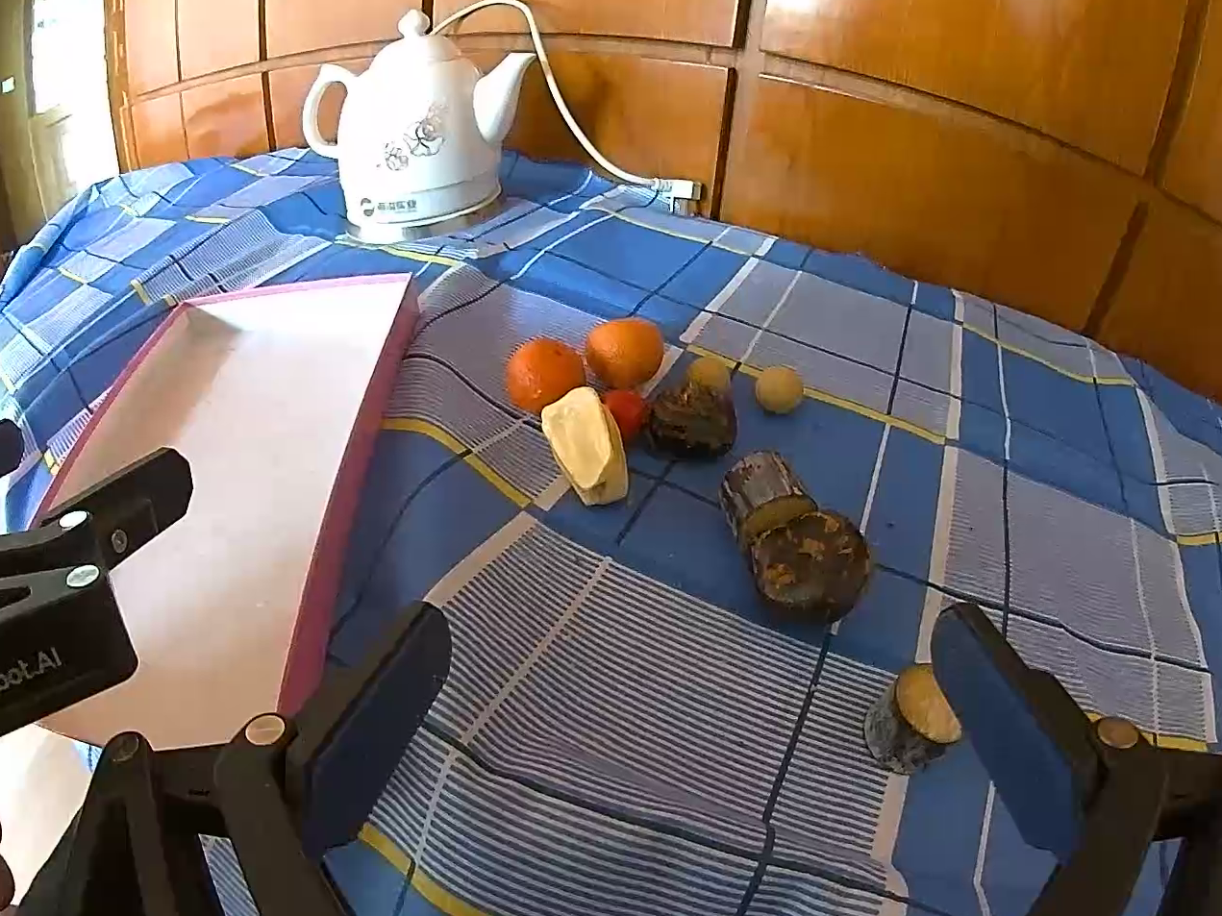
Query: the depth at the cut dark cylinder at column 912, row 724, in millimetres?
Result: It's about 165 mm away.
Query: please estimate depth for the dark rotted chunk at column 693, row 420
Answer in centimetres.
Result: 28.2 cm, roughly.
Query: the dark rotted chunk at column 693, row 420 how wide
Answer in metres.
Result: My estimate is 0.043 m.
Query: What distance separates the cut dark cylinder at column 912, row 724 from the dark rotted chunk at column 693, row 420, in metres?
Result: approx 0.169 m
